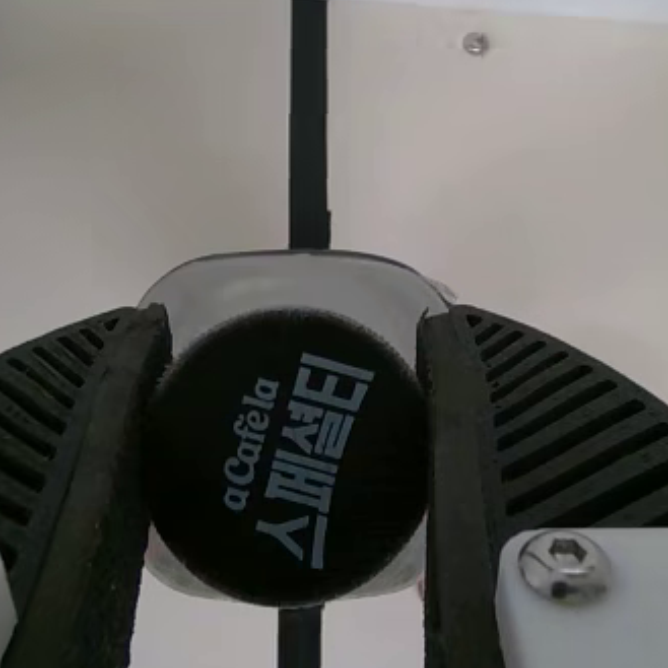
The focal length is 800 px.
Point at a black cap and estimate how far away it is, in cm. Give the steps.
Position in the image: (285, 439)
Edges: (285, 311), (285, 606)
Size in pixels = 606 - 311 = 295 px
True size ≈ 3.6 cm
Depth = focal length · true size / size in pixels = 800 · 3.6 / 295 = 9.8 cm
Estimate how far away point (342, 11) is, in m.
0.410
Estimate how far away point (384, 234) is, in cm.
38.6
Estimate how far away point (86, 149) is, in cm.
37.5
